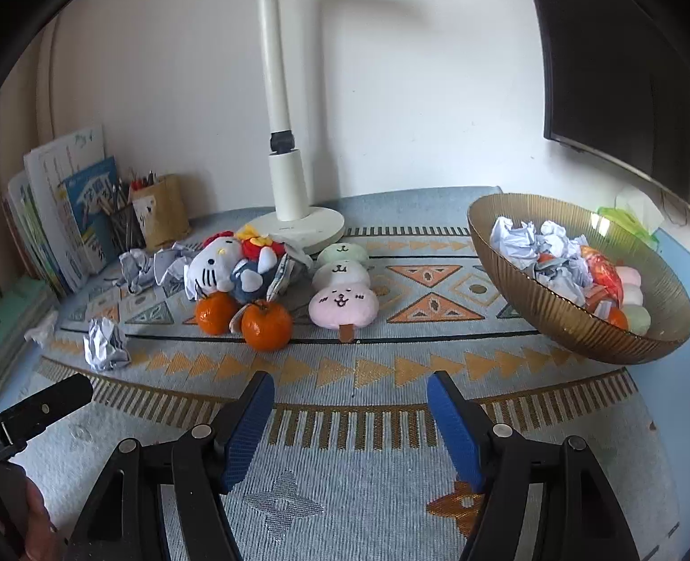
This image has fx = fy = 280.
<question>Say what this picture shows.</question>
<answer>A gripper is held over a cloth-covered table with plush toys, orange fruits, crumpled paper and a gold-brown bowl on it.</answer>
<question>closer to camera: the gold bowl at pixel [569, 326] or the pink dango plush at pixel [343, 300]? Reply in plain English.</question>
<answer>It's the gold bowl.</answer>
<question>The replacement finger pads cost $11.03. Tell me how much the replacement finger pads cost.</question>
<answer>$11.03</answer>
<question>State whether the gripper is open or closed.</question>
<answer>It is open.</answer>
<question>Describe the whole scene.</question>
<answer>A table with a patterned grey-blue cloth stands against a white wall, with books and pen holders on the left and a dark screen on the right. Plush toys, two orange fruits and crumpled paper sit around the base of a white pole, and a ribbed gold-brown bowl on the right holds more crumpled paper and colourful items. Black gripper fingers with blue pads reach in from the bottom.</answer>
